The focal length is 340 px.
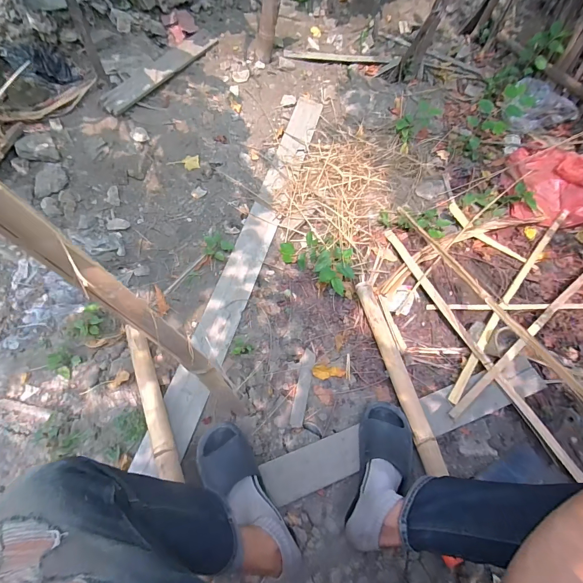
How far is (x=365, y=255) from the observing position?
1.123m

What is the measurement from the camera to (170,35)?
138.6cm

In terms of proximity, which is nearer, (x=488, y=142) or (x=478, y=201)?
(x=478, y=201)

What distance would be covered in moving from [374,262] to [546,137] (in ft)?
3.076

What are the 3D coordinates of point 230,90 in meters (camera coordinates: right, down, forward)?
(-0.246, -0.812, 1.381)

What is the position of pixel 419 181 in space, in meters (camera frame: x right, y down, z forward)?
(0.459, -0.395, 1.224)

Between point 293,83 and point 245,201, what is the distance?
2.045 ft

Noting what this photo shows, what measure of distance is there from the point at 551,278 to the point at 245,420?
40.63 inches

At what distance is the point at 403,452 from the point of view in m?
0.780

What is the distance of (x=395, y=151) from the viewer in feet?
4.297

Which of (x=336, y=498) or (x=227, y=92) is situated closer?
(x=336, y=498)

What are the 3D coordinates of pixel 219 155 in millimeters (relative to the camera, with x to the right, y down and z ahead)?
(-270, -506, 1276)

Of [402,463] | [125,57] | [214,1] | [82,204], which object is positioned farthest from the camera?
[214,1]

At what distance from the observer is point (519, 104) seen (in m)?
1.309

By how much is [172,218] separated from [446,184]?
99.1cm

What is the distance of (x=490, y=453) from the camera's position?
2.649 feet

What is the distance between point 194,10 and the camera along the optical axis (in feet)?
4.669

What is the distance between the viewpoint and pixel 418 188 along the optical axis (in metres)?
1.221

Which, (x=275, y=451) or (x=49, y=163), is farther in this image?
(x=49, y=163)

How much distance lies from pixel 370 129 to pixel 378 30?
583 millimetres

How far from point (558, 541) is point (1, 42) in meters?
1.940

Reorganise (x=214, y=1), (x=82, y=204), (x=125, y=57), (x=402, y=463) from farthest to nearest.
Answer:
1. (x=214, y=1)
2. (x=125, y=57)
3. (x=82, y=204)
4. (x=402, y=463)

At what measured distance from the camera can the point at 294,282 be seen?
1.082 metres
